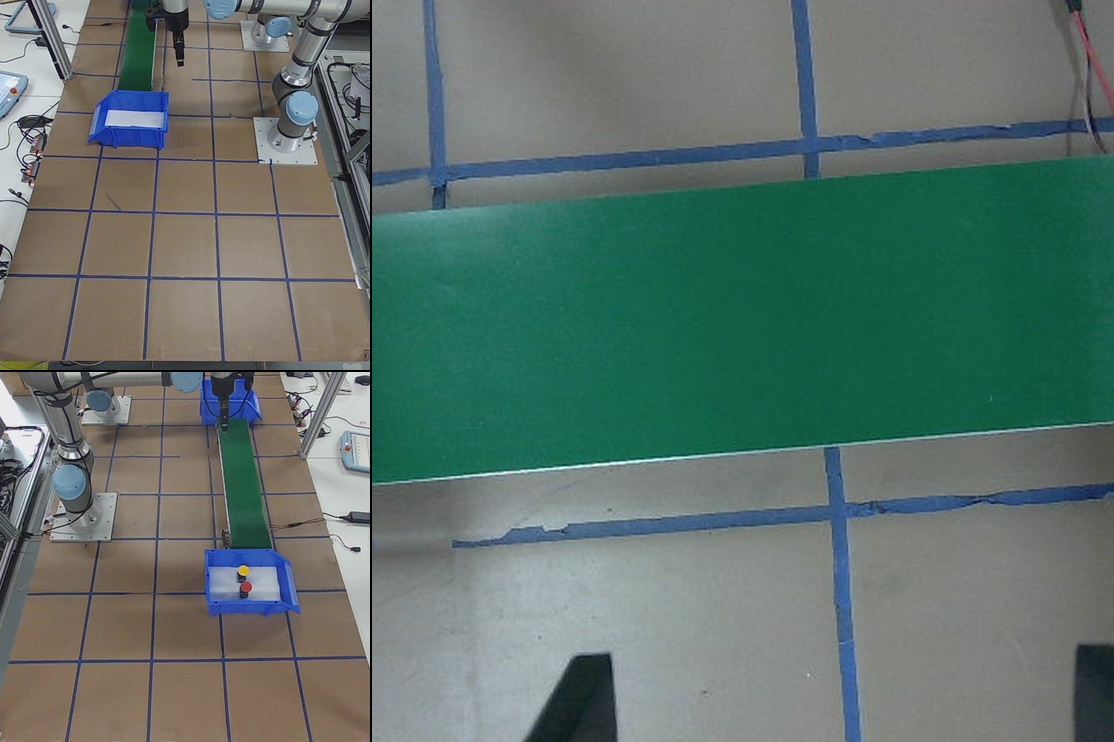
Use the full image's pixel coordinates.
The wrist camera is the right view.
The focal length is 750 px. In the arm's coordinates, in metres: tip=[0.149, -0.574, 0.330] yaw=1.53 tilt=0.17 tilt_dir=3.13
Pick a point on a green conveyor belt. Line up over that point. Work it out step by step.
Green conveyor belt: at (780, 343)
Going straight down, the gripper lands at: (808, 518)
Offset right in the image ≈ -0.014 m
Offset up in the image ≈ 0.104 m
Image right, in the arm's axes = (cos(yaw), sin(yaw)) = (cos(1.53), sin(1.53)) = (0.041, 0.999)
Image up, in the arm's axes = (-sin(yaw), cos(yaw)) = (-0.999, 0.041)
Move = offset right × image right + offset up × image up = -0.014 × (0.041, 0.999) + 0.104 × (-0.999, 0.041) = (-0.104, -0.010) m
Goal = tip + move = (0.149, -0.574) + (-0.104, -0.010) = (0.045, -0.584) m
Distance to move = √((-0.104)² + (-0.010)²) = 0.104 m
Already lined up (within 0.02 m)? 0.104 ≥ 0.02, so no
